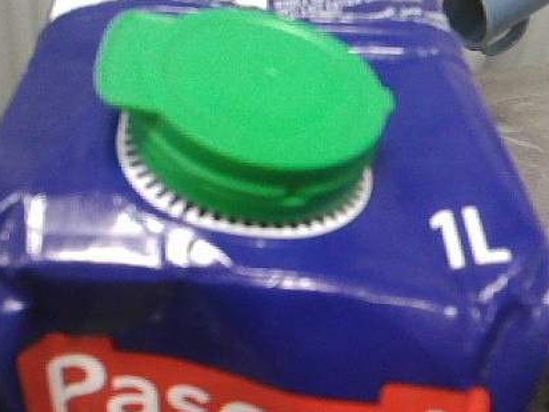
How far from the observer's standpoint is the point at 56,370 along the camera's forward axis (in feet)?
0.22

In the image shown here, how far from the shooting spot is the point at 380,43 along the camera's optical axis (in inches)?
3.59

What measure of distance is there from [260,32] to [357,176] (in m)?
0.02

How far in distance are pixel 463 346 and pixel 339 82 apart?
0.095ft

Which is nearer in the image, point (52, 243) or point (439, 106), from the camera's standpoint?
point (52, 243)

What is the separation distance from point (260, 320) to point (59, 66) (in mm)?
44

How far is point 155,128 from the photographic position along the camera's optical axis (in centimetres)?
6.4

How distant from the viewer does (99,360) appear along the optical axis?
67mm

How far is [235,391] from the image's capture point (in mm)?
67

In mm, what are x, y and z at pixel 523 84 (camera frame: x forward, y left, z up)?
(697, -260, 128)

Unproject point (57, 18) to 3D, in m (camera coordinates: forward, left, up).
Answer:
(0.092, 0.031, 0.027)

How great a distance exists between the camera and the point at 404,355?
6.3 centimetres

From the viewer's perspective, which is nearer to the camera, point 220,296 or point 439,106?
point 220,296

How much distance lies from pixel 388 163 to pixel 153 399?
1.42 inches

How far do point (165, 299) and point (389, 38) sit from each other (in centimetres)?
5.2

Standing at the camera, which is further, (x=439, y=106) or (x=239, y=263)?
(x=439, y=106)

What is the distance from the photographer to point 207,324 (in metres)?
0.06

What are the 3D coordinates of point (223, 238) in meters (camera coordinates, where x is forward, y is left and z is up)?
(0.063, 0.005, -0.003)

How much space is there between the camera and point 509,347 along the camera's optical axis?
0.07 metres

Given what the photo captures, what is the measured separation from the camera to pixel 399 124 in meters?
0.08

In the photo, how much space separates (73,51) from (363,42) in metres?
0.04
